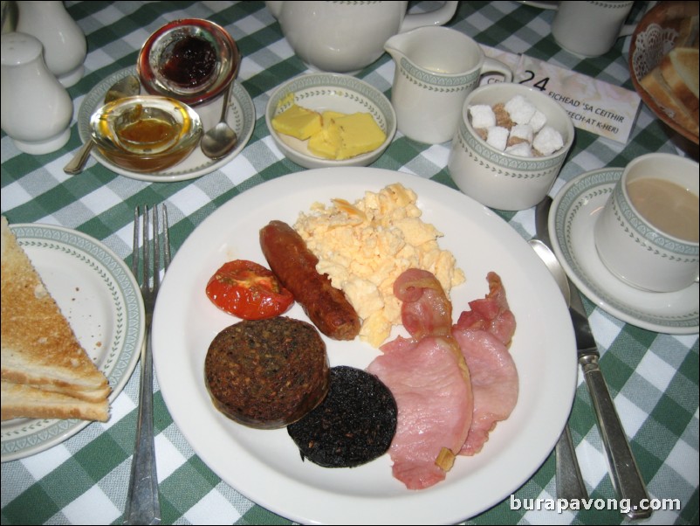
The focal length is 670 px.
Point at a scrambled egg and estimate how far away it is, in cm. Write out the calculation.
Location: (376, 252)
Edge pixels: (315, 203), (448, 294)
Span in the image = √((448 - 315)² + (294 - 203)²) = 161 px
True span ≈ 10.0 cm
Depth = focal length × true span / span in the image = 670 × 10.0 / 161 = 41.6 cm
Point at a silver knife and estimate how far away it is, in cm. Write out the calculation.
Location: (603, 400)
Edge pixels: (540, 204), (640, 518)
Span in the image = √((640 - 540)² + (518 - 204)²) = 330 px
True span ≈ 18.9 cm
Depth = focal length × true span / span in the image = 670 × 18.9 / 330 = 38.4 cm
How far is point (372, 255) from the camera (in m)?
0.415
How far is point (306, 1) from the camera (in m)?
0.477
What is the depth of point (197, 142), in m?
0.465
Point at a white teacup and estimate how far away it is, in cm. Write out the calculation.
Location: (651, 224)
Edge pixels: (644, 289), (660, 155)
Span in the image = √((660 - 644)² + (289 - 155)²) = 135 px
True span ≈ 8.1 cm
Depth = focal length × true span / span in the image = 670 × 8.1 / 135 = 40.2 cm
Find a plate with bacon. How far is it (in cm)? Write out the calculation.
Location: (373, 479)
Edge pixels: (153, 332), (575, 384)
Span in the image = √((575 - 153)² + (384 - 332)²) = 425 px
True span ≈ 24.1 cm
Depth = focal length × true span / span in the image = 670 × 24.1 / 425 = 38.0 cm
